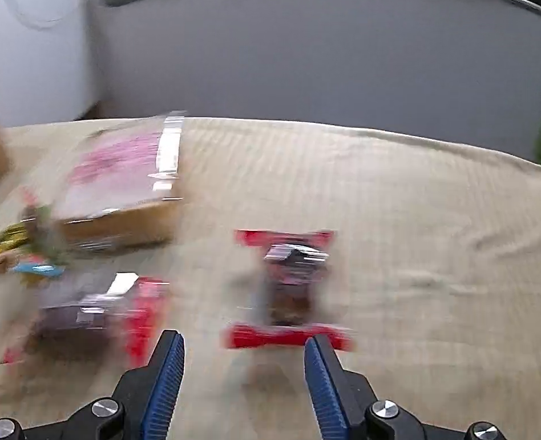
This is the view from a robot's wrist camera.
Of the surface at (305, 162) and the surface at (396, 230), the camera is closer to the surface at (396, 230).
Seen from the camera, the surface at (443, 11) lies at a depth of 0.560 m.
As for the surface at (131, 343) and the surface at (336, 44), the farther away is the surface at (336, 44).
Relative to the camera, the surface at (127, 252) sits at a depth of 0.211 m.
The estimated depth of the surface at (176, 419) from the camera is 0.133 m.
The segment joining the surface at (443, 11) and the surface at (127, 252) has a length of 0.722 m.
